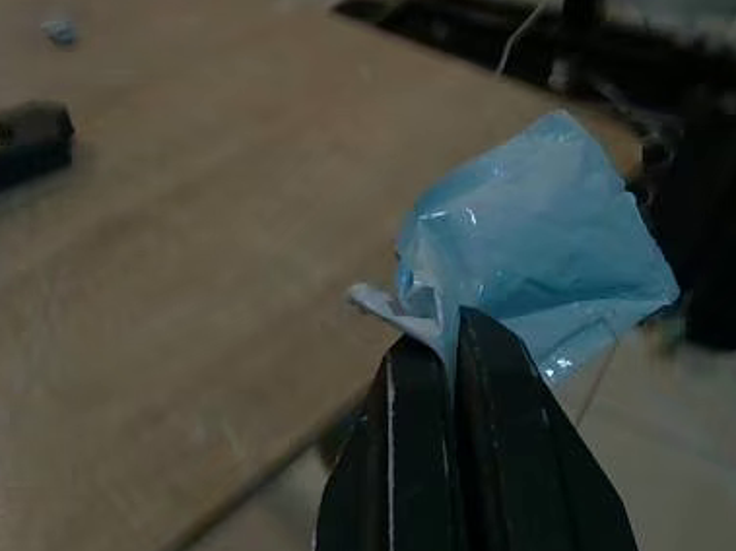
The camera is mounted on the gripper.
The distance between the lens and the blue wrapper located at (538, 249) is 12.1 cm.
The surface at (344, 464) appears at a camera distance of 8.0 cm.
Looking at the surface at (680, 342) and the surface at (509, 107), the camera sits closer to the surface at (509, 107).
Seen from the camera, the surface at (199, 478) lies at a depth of 23.0 cm.
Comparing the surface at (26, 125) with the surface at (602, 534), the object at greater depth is the surface at (26, 125).
